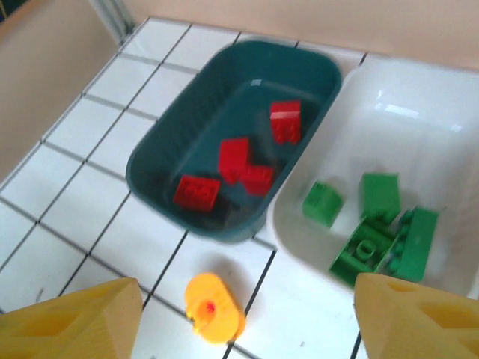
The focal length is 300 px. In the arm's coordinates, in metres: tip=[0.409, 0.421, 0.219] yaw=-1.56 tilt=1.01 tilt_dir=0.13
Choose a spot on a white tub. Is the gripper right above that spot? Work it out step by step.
White tub: at (403, 116)
Spot straight below the gripper: (288, 333)
Error right in the image ~ 0.153 m
Error up in the image ~ 0.217 m
Image right, in the arm's axes = (cos(yaw), sin(yaw)) = (cos(-1.56), sin(-1.56)) = (0.011, -1.000)
Image up, in the arm's axes = (-sin(yaw), cos(yaw)) = (1.000, 0.011)
Move = error right * image right + error up * image up = 0.153 * (0.011, -1.000) + 0.217 * (1.000, 0.011) = (0.219, -0.151) m
New position = tip + move = (0.409, 0.421) + (0.219, -0.151) = (0.628, 0.270) m
Length of the move = sqrt(0.219**2 + (-0.151)**2) = 0.266 m
Lined up (within 0.02 m)? 0.266 >= 0.02, so no
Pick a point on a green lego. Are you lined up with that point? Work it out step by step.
Green lego: at (323, 202)
Spot straight below the gripper: (288, 333)
Error right in the image ~ 0.046 m
Error up in the image ~ 0.111 m
Image right, in the arm's axes = (cos(yaw), sin(yaw)) = (cos(-1.56), sin(-1.56)) = (0.011, -1.000)
Image up, in the arm's axes = (-sin(yaw), cos(yaw)) = (1.000, 0.011)
Move = error right * image right + error up * image up = 0.046 * (0.011, -1.000) + 0.111 * (1.000, 0.011) = (0.112, -0.045) m
New position = tip + move = (0.409, 0.421) + (0.112, -0.045) = (0.521, 0.376) m
Length of the move = sqrt(0.112**2 + (-0.045)**2) = 0.121 m
Lined up (within 0.02 m)? 0.121 >= 0.02, so no
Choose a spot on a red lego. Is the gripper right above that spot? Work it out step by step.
Red lego: at (197, 192)
Spot straight below the gripper: (288, 333)
Error right in the image ~ -0.085 m
Error up in the image ~ 0.140 m
Image right, in the arm's axes = (cos(yaw), sin(yaw)) = (cos(-1.56), sin(-1.56)) = (0.011, -1.000)
Image up, in the arm's axes = (-sin(yaw), cos(yaw)) = (1.000, 0.011)
Move = error right * image right + error up * image up = -0.085 * (0.011, -1.000) + 0.140 * (1.000, 0.011) = (0.139, 0.087) m
New position = tip + move = (0.409, 0.421) + (0.139, 0.087) = (0.548, 0.508) m
Length of the move = sqrt(0.139**2 + 0.087**2) = 0.164 m
Lined up (within 0.02 m)? 0.164 >= 0.02, so no
